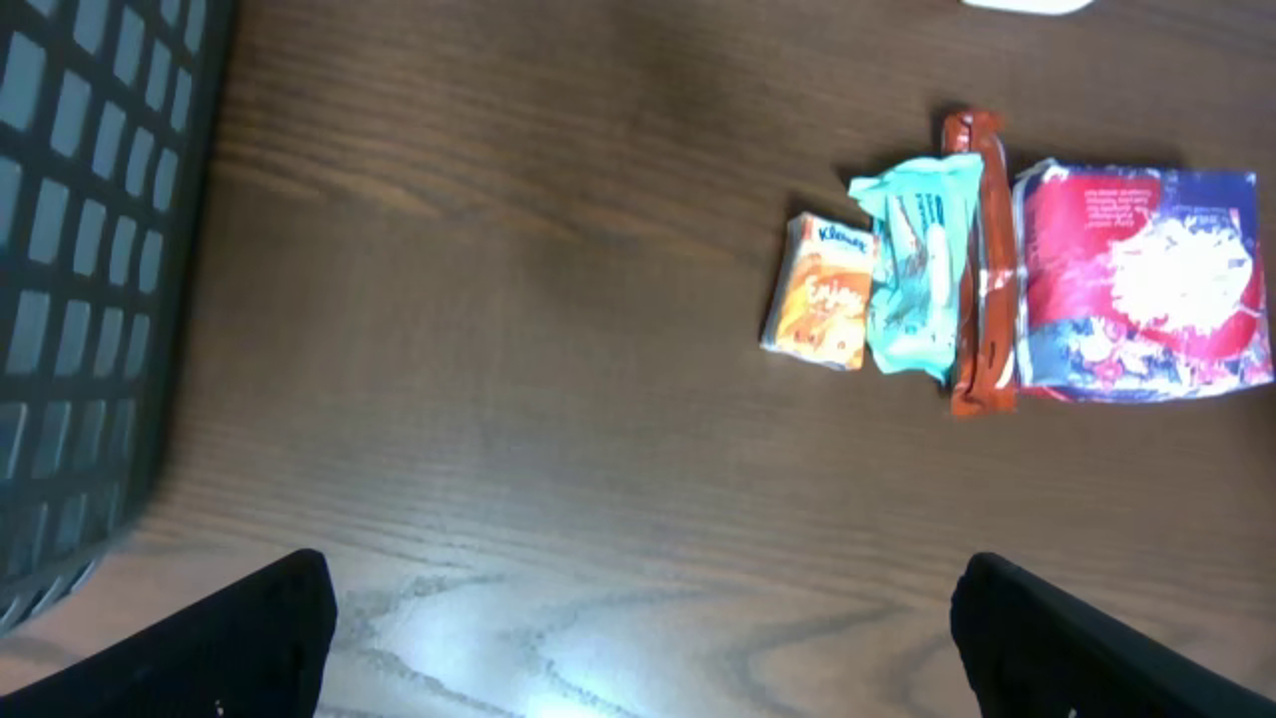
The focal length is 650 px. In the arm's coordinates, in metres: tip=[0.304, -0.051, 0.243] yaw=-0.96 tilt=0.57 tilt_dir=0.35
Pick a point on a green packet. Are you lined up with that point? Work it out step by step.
Green packet: pixel (920, 200)
Going straight down, the gripper lands at: (563, 465)
Error right in the image: about 0.181 m
Error up in the image: about 0.140 m
Image right, in the arm's axes = (cos(yaw), sin(yaw)) = (cos(-0.96), sin(-0.96)) = (0.574, -0.819)
Image up, in the arm's axes = (-sin(yaw), cos(yaw)) = (0.819, 0.574)
Move = error right * image right + error up * image up = 0.181 * (0.574, -0.819) + 0.140 * (0.819, 0.574) = (0.219, -0.068) m
Goal = tip + move = (0.304, -0.051) + (0.219, -0.068) = (0.523, -0.119) m
Distance to move = sqrt(0.219^2 + (-0.068)^2) = 0.229 m
Lined up (within 0.02 m)? 0.229 >= 0.02, so no
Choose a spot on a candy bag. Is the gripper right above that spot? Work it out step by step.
Candy bag: pixel (1145, 292)
Going straight down, the gripper lands at: (563, 465)
Error right in the image: about 0.294 m
Error up in the image: about 0.092 m
Image right, in the arm's axes = (cos(yaw), sin(yaw)) = (cos(-0.96), sin(-0.96)) = (0.574, -0.819)
Image up, in the arm's axes = (-sin(yaw), cos(yaw)) = (0.819, 0.574)
Move = error right * image right + error up * image up = 0.294 * (0.574, -0.819) + 0.092 * (0.819, 0.574) = (0.244, -0.188) m
Goal = tip + move = (0.304, -0.051) + (0.244, -0.188) = (0.548, -0.239) m
Distance to move = sqrt(0.244^2 + (-0.188)^2) = 0.308 m
Lined up (within 0.02 m)? 0.308 >= 0.02, so no
